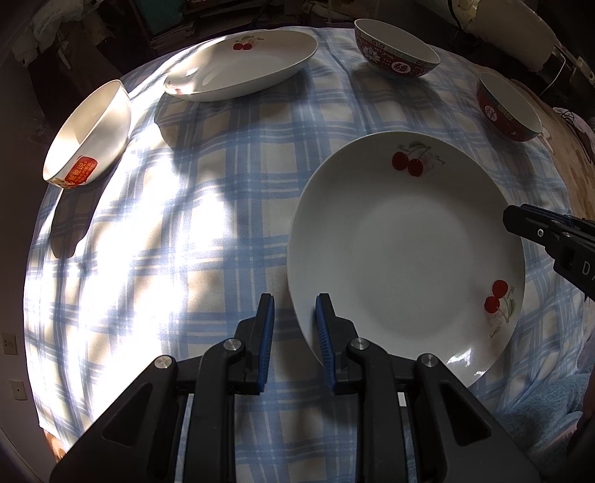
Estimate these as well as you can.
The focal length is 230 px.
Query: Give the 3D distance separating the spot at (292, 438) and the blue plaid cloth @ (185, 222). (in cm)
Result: 17.8
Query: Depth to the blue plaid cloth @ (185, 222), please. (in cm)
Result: 16.2
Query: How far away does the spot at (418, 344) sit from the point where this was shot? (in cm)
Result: 13.1
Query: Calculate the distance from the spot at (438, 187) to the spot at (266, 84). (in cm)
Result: 17.6
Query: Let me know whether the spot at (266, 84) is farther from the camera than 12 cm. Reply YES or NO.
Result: YES
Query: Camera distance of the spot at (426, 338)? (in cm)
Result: 13.2
